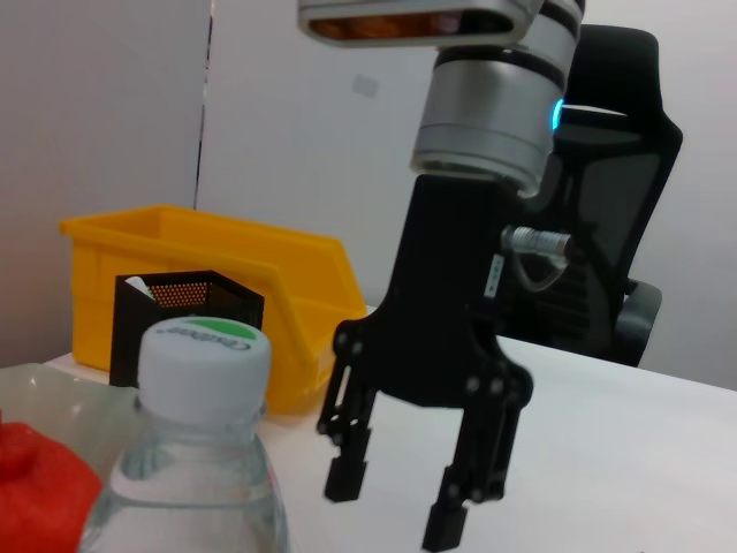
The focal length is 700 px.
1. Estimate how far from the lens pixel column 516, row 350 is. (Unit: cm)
roughly 77.0 cm
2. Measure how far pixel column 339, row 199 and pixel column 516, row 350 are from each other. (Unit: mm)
roughly 281 mm
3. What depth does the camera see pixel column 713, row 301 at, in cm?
roughly 222.3 cm
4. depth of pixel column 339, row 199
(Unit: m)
roughly 0.865 m
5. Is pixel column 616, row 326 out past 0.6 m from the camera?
yes
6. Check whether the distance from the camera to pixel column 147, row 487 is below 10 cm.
no
